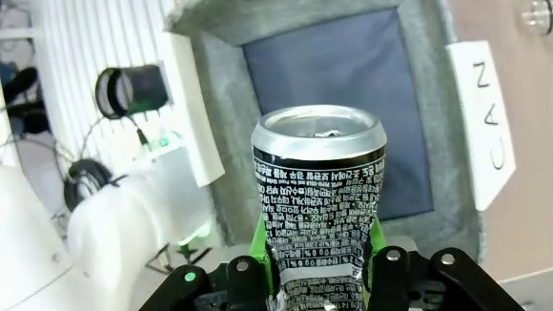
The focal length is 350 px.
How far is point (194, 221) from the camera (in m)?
0.484
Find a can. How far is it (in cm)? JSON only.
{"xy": [318, 154], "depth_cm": 10.7}
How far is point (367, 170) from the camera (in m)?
0.112
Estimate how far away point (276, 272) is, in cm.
12.0
